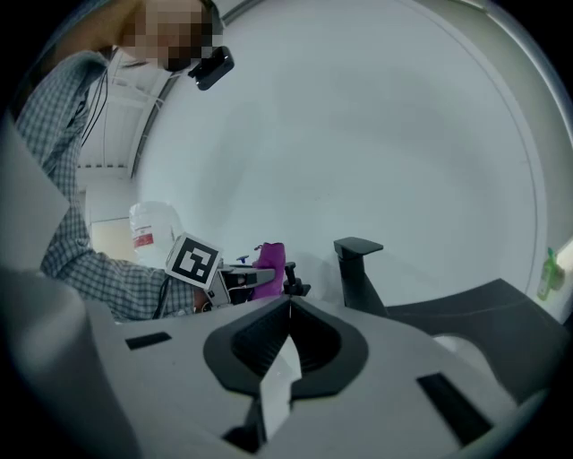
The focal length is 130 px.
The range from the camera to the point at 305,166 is 0.30 metres.
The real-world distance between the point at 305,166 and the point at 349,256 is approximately 0.22 metres.
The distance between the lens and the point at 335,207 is 0.28 metres.
